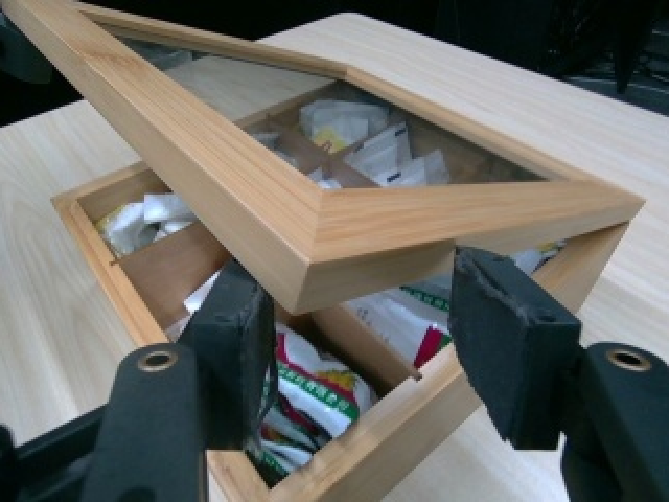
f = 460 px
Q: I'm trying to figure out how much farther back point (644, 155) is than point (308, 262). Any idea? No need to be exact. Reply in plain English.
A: Point (644, 155) sits 0.33 m further back.
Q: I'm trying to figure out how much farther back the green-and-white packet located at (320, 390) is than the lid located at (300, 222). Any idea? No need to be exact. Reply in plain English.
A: The green-and-white packet located at (320, 390) sits 0.08 m further back.
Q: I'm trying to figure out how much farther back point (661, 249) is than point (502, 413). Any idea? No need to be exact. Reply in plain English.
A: Point (661, 249) sits 0.25 m further back.
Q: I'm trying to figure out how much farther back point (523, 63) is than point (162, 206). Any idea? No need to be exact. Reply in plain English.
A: Point (523, 63) sits 1.41 m further back.
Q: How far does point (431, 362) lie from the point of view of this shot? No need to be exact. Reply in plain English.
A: It's 0.18 m away.
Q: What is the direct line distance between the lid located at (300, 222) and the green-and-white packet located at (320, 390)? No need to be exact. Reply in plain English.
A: Somewhere around 0.10 m.
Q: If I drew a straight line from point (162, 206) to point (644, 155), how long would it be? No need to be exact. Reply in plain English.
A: My estimate is 0.41 m.
